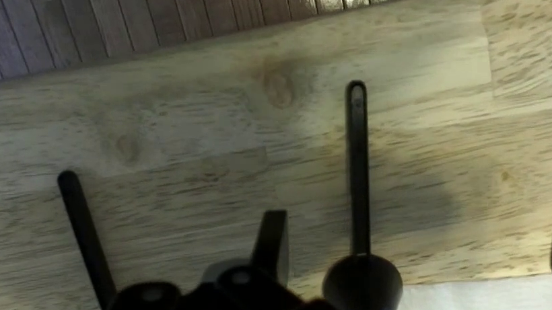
<question>How far back from the lens is the handle at <357, 157>? I need it in centimetres. Round it.</question>
<answer>21</answer>
